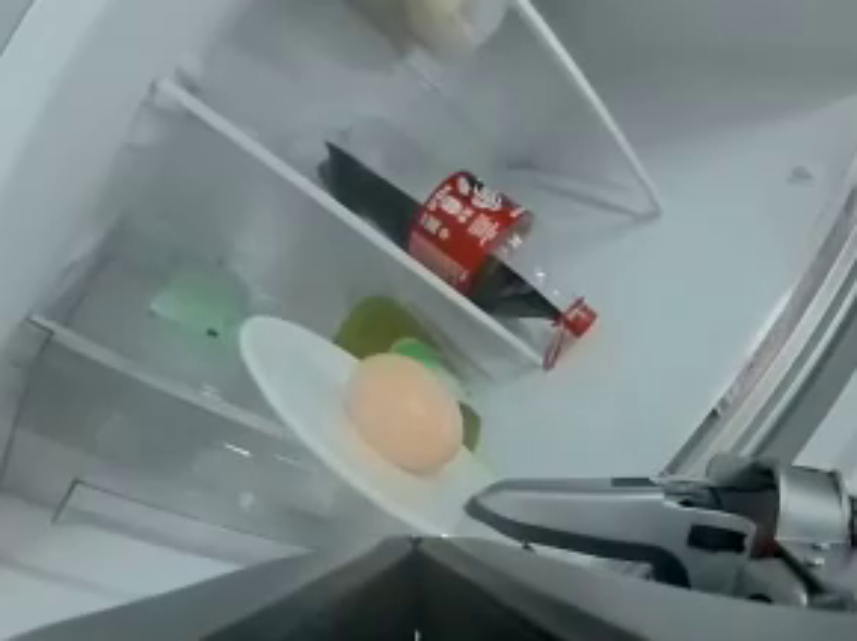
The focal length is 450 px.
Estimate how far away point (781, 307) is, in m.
0.304
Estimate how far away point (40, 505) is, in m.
0.251
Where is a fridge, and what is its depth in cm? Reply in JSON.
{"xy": [828, 265], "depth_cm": 28.3}
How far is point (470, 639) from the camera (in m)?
0.084
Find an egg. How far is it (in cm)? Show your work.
Position in the image: (401, 408)
Endpoints: (358, 365), (450, 458)
Size in the image = sqrt((450 - 358)^2 + (458 - 365)^2) = 131 px
Actual size: about 5.4 cm
Distance from the camera = focal length * actual size / size in the image = 450 * 5.4 / 131 = 18.5 cm
